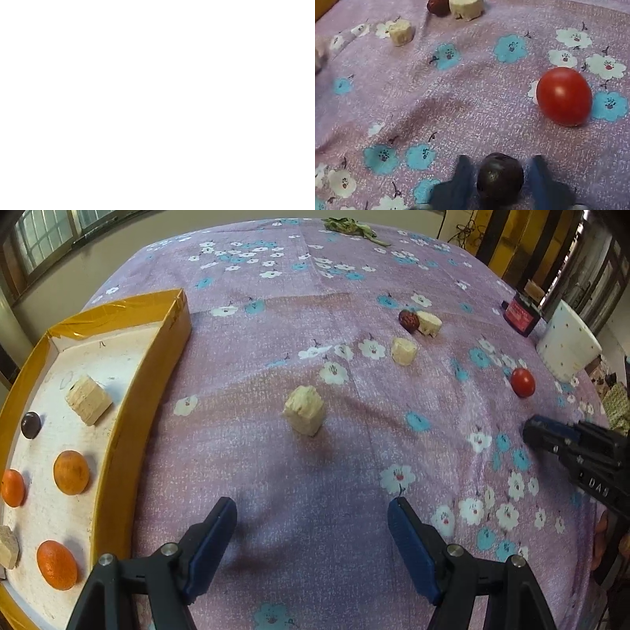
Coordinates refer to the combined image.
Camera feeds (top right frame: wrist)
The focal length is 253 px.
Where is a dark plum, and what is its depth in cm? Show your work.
Position in the image: (500, 178)
Endpoints: (477, 177), (524, 182)
Span in the image = sqrt((524 - 477)^2 + (182 - 177)^2) = 47 px
True span ≈ 2.1 cm
Depth = focal length * true span / span in the image = 253 * 2.1 / 47 = 11.3 cm
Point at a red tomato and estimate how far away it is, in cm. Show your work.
Position in the image: (564, 95)
Endpoints: (561, 126), (566, 67)
Span in the image = sqrt((566 - 561)^2 + (126 - 67)^2) = 59 px
True span ≈ 3.1 cm
Depth = focal length * true span / span in the image = 253 * 3.1 / 59 = 13.3 cm
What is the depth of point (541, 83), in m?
0.133
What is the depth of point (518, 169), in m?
0.112
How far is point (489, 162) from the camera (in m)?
0.113
